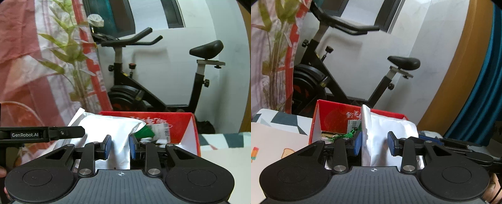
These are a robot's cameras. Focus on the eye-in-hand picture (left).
Operator: What depth would a depth sensor at the camera report for point x=123, y=40?
Robot: 20.1 inches
Operator: how much behind the leafy plant at x=69, y=52 is point x=128, y=82
Robot: 12.3 inches
Operator: Checking: how far is point x=30, y=121 from my camera right now?
Robot: 15.5 inches
Operator: ok so point x=152, y=153 and point x=78, y=68, which one is further away from the camera in this shot
Robot: point x=78, y=68
Operator: What's the range from the camera to point x=48, y=102?
Robot: 18.7 inches
Operator: Along the viewing direction, how far away is point x=79, y=107?
Robot: 25.3 inches
